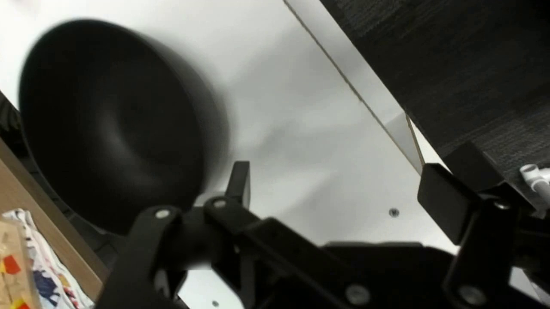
pixel 426,195 distance to camera:
15.6 centimeters
camera range to pixel 445,13:
90.1 centimeters
pixel 426,216 z-depth:
25.1 centimeters
real distance pixel 171,222 to pixel 318,108:
17.3 centimeters
nearest pick (pixel 317,196, pixel 424,134):
pixel 317,196
